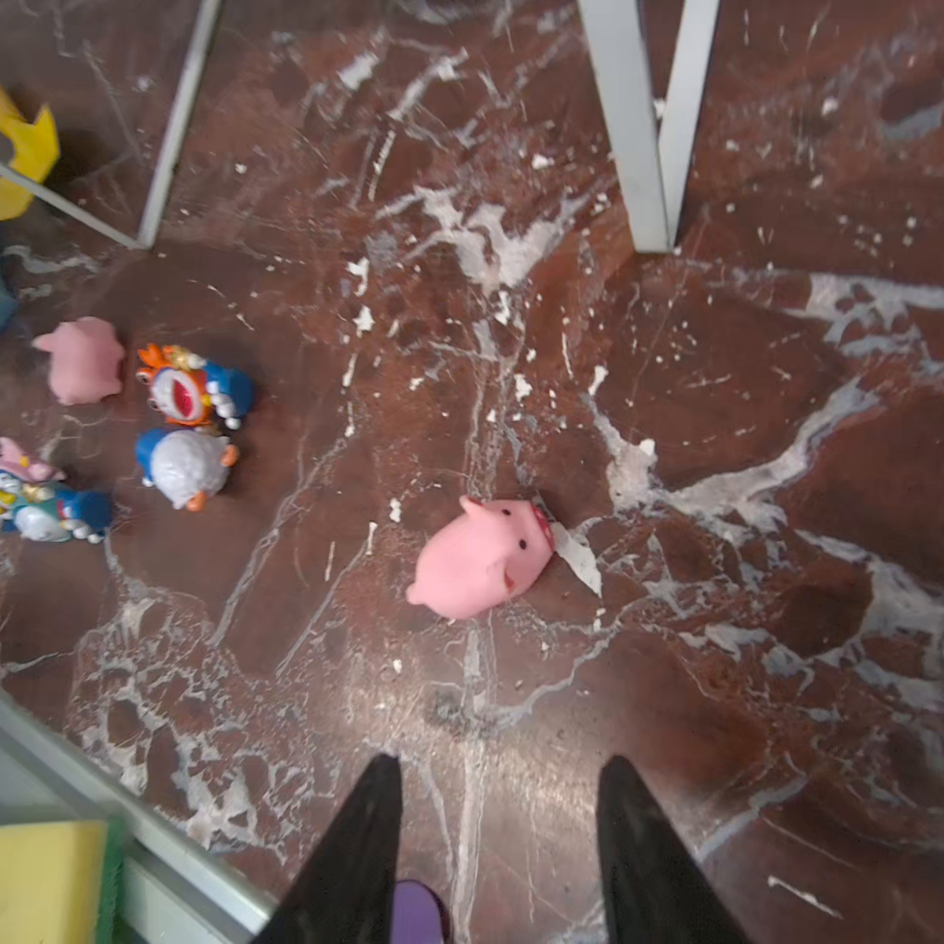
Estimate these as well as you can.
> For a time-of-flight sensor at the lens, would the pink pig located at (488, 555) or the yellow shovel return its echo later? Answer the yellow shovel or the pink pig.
The yellow shovel
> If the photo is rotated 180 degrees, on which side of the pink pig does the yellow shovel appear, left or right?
Right
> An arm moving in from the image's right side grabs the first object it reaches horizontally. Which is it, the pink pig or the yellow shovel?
The pink pig
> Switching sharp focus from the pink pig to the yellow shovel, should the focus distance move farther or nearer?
Farther
